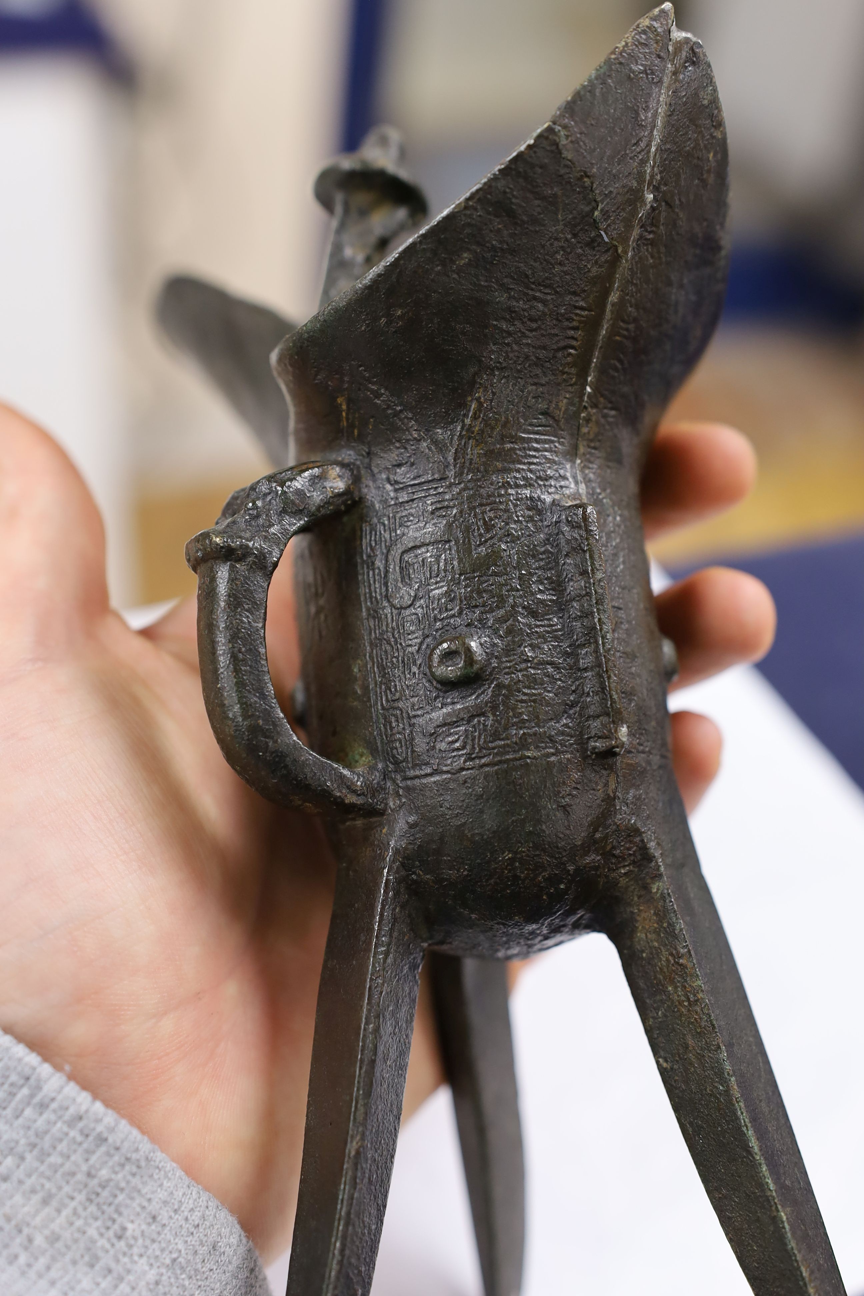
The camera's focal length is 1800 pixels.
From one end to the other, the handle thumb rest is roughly five centimetres.
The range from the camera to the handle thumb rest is twenty-nine centimetres.
